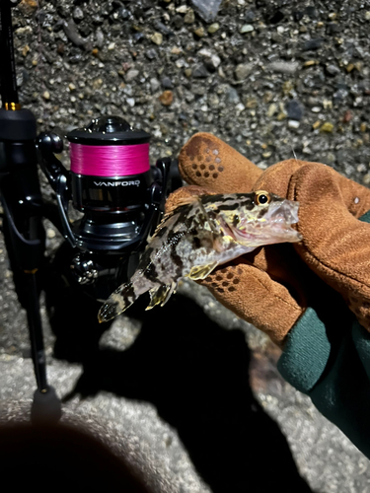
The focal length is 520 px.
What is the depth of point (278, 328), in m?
0.281
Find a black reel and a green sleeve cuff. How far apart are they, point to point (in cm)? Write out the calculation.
Black reel: at (107, 199), depth ≈ 30.0 cm
Green sleeve cuff: at (305, 352), depth ≈ 27.6 cm
Gap in the image plane ≈ 13.7 cm
Depth gap = 30.0 - 27.6 = 2.4 cm
Straight-line distance = sqrt(gap in the image plane^2 + depth gap^2) = sqrt(13.7^2 + 2.4^2) = 13.9 cm
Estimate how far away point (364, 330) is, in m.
0.254
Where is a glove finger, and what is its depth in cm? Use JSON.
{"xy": [256, 299], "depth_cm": 27.5}
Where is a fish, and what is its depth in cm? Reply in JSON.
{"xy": [204, 242], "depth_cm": 26.2}
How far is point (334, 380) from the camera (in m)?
0.275
